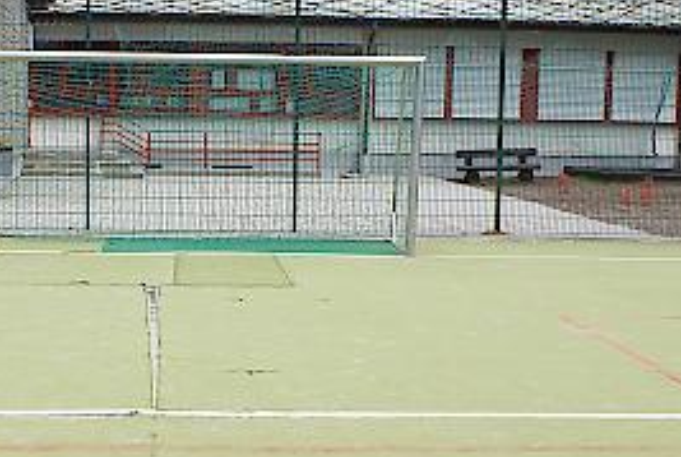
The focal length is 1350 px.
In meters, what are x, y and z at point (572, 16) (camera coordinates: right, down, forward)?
(4.21, -3.87, 25.34)

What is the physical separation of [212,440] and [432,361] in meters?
2.17

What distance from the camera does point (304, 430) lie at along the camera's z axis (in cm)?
604

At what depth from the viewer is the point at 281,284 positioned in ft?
34.4

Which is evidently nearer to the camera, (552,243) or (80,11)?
(552,243)

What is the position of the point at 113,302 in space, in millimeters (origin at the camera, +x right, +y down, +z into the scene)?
(-1586, 517, 9332)

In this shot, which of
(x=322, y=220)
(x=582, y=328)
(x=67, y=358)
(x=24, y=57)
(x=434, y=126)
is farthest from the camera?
(x=434, y=126)

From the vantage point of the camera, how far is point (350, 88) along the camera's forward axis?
67.3 ft

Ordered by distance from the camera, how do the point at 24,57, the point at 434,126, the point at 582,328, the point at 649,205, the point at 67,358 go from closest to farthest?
the point at 67,358 → the point at 582,328 → the point at 24,57 → the point at 649,205 → the point at 434,126

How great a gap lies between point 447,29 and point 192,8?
4.81 m

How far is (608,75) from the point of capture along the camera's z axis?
84.3 ft

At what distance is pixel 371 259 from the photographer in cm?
1242

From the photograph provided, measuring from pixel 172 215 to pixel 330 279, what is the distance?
584cm

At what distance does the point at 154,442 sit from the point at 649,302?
5479 millimetres

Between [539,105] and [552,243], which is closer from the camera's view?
[552,243]

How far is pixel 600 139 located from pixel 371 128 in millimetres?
5656

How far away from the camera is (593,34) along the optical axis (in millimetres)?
25480

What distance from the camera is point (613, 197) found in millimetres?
20731

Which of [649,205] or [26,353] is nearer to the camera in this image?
[26,353]

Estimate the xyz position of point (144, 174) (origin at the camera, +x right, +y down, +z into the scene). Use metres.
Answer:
(-2.80, -0.77, 19.11)

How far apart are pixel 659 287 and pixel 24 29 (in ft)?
39.3

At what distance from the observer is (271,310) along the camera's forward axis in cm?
924

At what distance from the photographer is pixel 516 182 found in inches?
933
